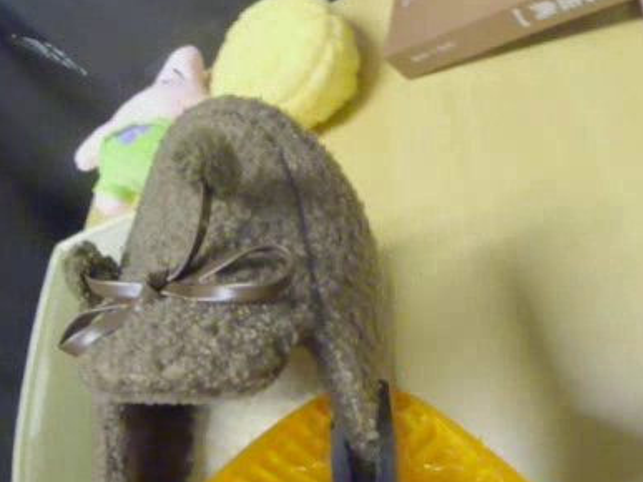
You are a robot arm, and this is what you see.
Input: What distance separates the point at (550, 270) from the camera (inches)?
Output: ~13.8 inches
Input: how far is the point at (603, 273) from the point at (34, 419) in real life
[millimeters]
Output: ~411 millimeters
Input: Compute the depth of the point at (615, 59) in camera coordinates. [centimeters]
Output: ~36.5 centimeters
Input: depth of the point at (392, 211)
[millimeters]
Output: ~453 millimeters
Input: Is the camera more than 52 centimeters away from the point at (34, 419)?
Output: No
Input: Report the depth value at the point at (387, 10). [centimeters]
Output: ~55.4 centimeters
